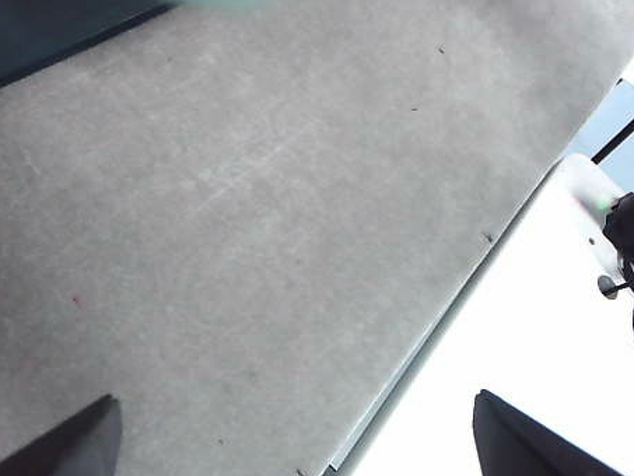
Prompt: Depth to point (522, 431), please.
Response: Approximately 10.2 centimeters.

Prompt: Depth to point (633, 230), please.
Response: Approximately 50.3 centimeters.

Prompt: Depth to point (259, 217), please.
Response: Approximately 36.7 centimeters.

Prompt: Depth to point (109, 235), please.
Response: Approximately 32.1 centimeters.

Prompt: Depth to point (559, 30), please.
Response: Approximately 60.6 centimeters.

